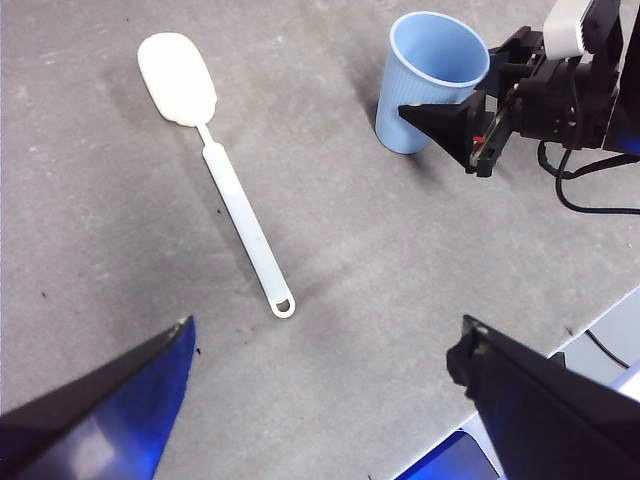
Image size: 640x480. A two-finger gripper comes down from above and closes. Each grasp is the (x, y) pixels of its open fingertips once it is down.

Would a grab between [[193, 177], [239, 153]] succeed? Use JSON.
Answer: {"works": true}

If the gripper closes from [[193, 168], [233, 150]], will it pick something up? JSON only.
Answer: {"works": true}

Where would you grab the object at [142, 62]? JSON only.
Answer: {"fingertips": [[186, 149], [226, 137]]}

